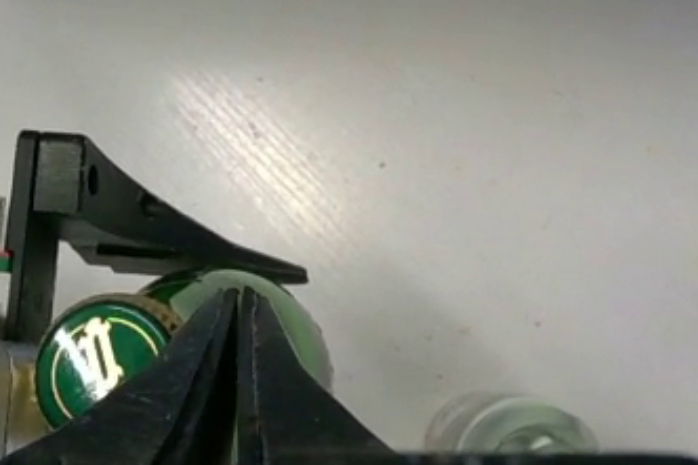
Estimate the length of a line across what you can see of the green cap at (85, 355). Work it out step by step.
True size ≈ 2.9 cm
Edges: (36, 391), (156, 303)
Size in pixels = √((156 − 36)² + (391 − 303)²) = 149 px
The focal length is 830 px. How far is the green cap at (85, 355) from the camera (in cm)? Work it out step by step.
Depth = focal length × true size ÷ size in pixels = 830 × 2.9 ÷ 149 = 16.2 cm
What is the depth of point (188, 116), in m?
0.490
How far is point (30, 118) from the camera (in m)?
0.495
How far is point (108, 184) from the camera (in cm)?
22.3
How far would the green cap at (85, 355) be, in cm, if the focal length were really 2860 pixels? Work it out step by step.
Depth = focal length × true size ÷ size in pixels = 2860 × 2.9 ÷ 149 = 55.7 cm
